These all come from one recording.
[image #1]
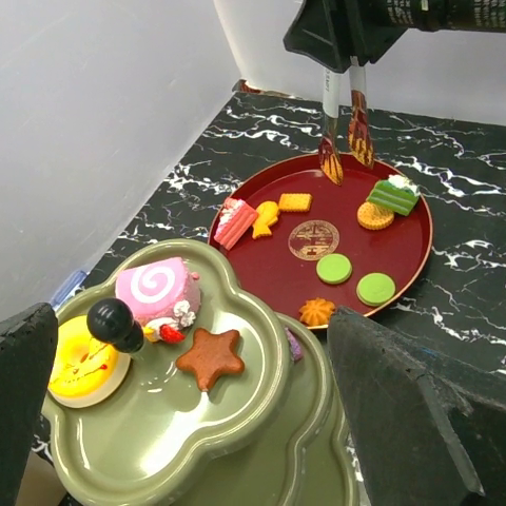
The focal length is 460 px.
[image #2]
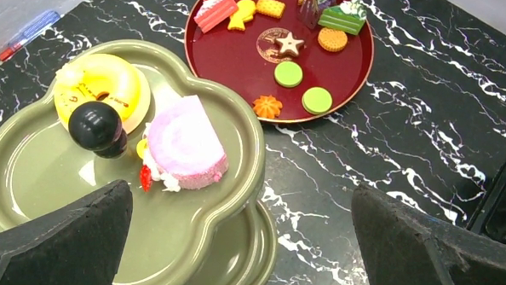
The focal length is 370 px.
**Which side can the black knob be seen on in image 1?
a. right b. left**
b

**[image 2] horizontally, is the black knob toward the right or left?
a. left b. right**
a

